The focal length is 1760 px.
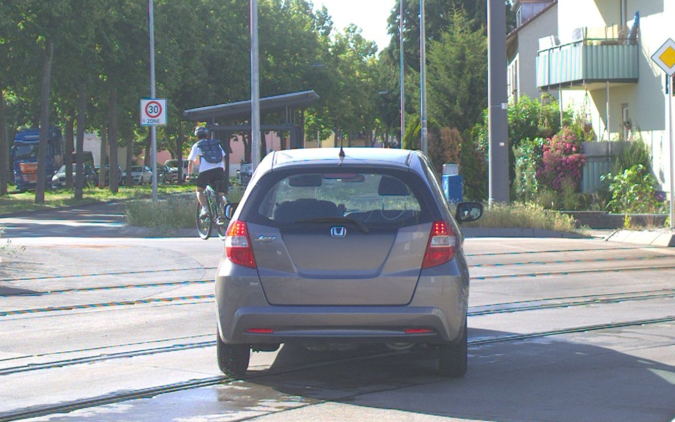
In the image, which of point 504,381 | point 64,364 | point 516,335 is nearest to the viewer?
point 504,381

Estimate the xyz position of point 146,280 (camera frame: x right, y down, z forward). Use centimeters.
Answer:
(-214, 77, 1970)

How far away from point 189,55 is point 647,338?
54.5 m

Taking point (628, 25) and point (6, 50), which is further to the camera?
point (6, 50)

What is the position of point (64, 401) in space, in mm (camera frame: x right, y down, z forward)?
(-1695, 1172, 10888)

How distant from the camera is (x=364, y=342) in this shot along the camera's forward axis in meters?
10.9

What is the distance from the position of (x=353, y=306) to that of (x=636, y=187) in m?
27.1

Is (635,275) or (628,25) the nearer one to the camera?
(635,275)

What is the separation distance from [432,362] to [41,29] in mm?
45915

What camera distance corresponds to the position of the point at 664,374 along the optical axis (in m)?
12.1

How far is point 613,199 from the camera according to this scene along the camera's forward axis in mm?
39719

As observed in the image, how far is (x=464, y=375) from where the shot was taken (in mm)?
11244

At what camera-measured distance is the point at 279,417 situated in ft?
34.0

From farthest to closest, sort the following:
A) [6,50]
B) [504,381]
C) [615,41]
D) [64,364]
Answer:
1. [6,50]
2. [615,41]
3. [64,364]
4. [504,381]

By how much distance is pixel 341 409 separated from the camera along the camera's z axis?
10775mm

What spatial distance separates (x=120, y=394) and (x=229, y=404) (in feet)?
2.48

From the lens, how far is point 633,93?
44842mm

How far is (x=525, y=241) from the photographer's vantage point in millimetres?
27851

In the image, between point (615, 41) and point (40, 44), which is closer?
point (615, 41)

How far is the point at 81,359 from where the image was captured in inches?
505

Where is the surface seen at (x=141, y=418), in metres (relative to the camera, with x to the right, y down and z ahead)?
(-1.14, 1.20, 10.18)

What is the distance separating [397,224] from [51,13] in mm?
46111

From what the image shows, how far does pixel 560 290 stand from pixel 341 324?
797 centimetres
